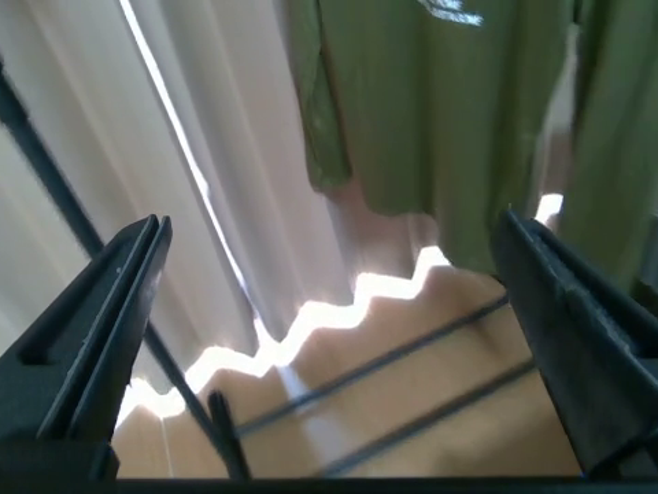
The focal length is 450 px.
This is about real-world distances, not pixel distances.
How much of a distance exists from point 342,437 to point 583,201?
1.879 ft

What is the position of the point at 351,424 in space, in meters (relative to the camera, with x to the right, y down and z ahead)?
(0.040, 0.330, 0.830)

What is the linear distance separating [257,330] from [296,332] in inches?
3.65

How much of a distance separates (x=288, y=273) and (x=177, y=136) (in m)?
0.344

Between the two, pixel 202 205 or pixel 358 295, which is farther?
pixel 358 295

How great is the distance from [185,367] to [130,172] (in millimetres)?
453

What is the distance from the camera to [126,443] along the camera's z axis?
2.783ft

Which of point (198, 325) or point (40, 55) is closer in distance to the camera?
point (40, 55)

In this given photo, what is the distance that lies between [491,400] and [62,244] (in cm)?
78.2

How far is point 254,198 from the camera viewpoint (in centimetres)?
74.8

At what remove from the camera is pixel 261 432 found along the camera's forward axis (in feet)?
2.735

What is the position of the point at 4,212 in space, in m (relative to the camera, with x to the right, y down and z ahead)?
(-0.442, -0.048, 0.572)

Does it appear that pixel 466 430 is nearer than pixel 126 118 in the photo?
No

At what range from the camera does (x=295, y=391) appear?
88.6cm

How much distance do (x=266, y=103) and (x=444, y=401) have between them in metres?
0.617

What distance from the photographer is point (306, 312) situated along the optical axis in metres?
0.944

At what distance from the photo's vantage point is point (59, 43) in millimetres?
510

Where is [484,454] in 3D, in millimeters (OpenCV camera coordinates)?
(266, 358, 782)

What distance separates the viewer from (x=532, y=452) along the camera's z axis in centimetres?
78.4

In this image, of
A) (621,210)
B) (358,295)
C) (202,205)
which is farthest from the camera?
(358,295)

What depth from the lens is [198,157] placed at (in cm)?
67.1

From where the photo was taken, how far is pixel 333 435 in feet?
2.685

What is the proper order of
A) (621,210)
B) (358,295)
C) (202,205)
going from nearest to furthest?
(621,210)
(202,205)
(358,295)
